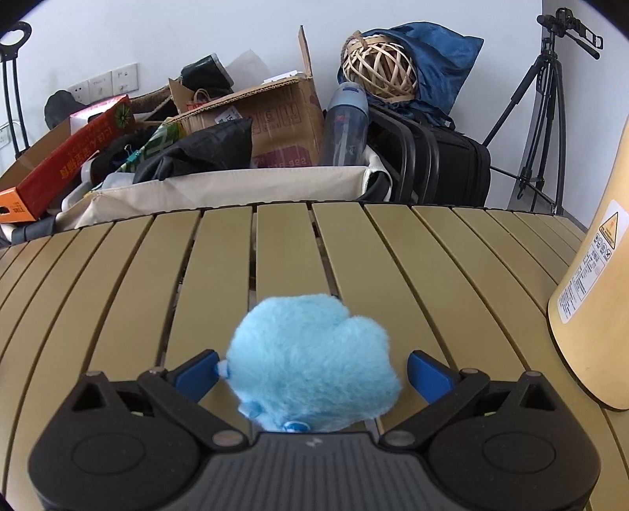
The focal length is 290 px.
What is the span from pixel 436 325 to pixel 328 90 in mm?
764

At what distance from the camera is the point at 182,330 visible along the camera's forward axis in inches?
6.98

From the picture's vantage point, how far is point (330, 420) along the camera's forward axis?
0.371 feet

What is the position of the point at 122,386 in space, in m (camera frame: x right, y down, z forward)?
(-0.063, 0.033, 0.075)

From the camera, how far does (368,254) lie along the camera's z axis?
9.74 inches

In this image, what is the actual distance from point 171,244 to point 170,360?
134 mm

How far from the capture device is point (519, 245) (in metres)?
0.28

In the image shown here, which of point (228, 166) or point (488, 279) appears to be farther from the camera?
point (228, 166)

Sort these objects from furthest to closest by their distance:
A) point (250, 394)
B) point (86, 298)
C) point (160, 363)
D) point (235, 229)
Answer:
point (235, 229)
point (86, 298)
point (160, 363)
point (250, 394)

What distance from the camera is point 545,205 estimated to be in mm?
640

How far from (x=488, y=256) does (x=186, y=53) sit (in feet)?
2.79

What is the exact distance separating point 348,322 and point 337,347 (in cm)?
2.3

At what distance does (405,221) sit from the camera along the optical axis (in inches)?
11.70

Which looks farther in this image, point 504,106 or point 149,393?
point 504,106

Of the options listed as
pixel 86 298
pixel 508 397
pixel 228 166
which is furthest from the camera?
pixel 228 166

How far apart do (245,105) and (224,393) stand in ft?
1.38

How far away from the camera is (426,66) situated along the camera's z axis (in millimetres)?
506

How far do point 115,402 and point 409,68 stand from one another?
0.78 metres

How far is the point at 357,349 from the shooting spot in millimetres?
133

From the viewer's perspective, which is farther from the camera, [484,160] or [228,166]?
[484,160]

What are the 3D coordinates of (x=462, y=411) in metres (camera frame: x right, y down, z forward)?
(0.040, 0.035, 0.067)

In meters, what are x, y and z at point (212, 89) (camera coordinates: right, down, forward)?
(-0.235, -0.442, 0.527)

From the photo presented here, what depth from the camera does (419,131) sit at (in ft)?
1.05
